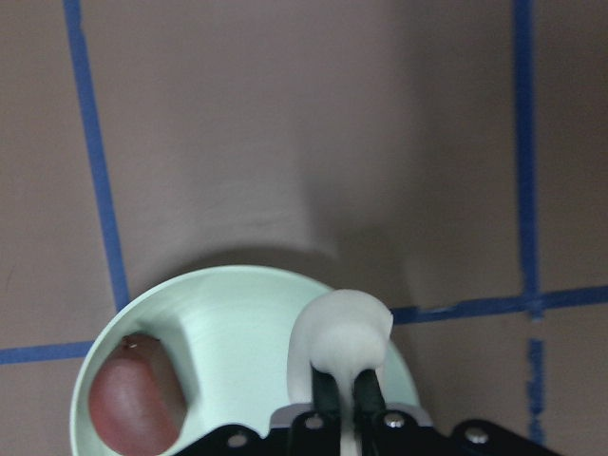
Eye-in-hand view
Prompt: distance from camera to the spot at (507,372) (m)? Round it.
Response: 0.25m

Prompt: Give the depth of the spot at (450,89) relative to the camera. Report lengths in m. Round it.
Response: 0.24m

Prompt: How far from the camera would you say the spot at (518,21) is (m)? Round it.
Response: 0.23m

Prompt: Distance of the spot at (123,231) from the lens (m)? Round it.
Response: 0.26m

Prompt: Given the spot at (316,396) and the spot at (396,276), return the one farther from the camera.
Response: the spot at (396,276)

